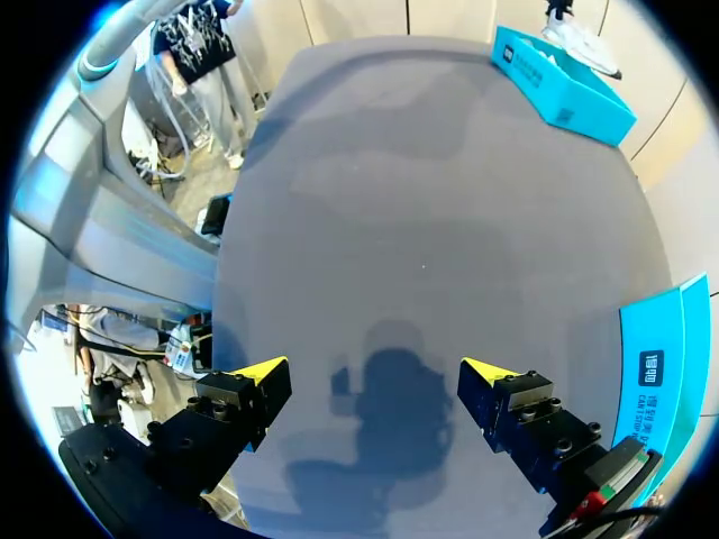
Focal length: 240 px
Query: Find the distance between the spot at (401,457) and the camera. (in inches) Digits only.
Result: 8.7
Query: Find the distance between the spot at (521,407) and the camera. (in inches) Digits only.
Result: 2.4
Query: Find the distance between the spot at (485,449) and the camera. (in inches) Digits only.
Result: 8.3
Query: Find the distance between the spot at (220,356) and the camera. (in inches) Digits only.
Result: 10.8
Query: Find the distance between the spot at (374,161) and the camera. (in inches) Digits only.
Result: 13.1
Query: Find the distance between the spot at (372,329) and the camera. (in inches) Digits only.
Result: 10.5
